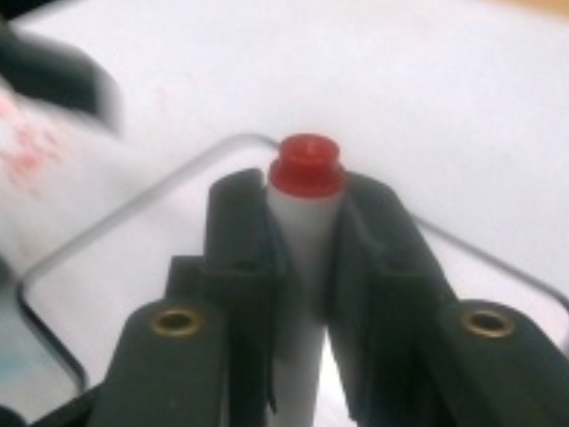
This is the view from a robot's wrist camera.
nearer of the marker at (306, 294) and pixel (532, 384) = pixel (532, 384)
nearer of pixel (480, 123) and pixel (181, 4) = pixel (480, 123)
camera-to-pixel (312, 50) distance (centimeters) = 44
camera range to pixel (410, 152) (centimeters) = 35
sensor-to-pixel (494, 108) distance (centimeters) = 37
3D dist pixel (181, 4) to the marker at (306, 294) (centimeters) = 46
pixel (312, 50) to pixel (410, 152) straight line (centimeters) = 13
